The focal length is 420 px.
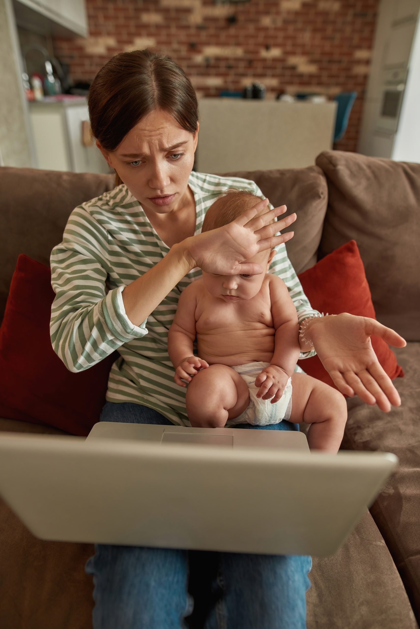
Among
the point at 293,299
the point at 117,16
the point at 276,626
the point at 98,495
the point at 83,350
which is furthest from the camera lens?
the point at 117,16

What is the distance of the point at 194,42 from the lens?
5090 mm

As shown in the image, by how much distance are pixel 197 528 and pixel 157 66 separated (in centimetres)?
90

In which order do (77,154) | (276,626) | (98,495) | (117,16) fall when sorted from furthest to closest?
(117,16) > (77,154) > (276,626) > (98,495)

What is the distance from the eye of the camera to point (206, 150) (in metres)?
4.14

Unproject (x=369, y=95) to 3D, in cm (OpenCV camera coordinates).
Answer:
(202, -278, 538)

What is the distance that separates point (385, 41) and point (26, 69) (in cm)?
400

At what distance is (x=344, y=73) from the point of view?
5.30m

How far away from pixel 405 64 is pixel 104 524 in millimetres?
5354

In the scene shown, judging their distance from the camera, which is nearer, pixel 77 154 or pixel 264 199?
pixel 264 199

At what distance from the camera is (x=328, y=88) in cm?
536

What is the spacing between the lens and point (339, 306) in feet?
4.26

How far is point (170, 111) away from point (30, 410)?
0.83 meters

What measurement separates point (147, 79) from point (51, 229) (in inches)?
24.1

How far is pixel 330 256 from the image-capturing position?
1.36 meters

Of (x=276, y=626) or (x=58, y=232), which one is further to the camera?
(x=58, y=232)

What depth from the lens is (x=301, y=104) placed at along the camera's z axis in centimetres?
398

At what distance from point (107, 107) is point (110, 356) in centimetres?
67

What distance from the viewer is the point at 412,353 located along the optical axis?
5.10 ft

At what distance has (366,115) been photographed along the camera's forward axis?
548 centimetres

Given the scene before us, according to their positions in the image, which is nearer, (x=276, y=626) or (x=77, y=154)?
(x=276, y=626)

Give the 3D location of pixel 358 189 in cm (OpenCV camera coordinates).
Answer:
(51, -43, 146)

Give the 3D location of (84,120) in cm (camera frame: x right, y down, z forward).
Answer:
(-120, -185, 405)
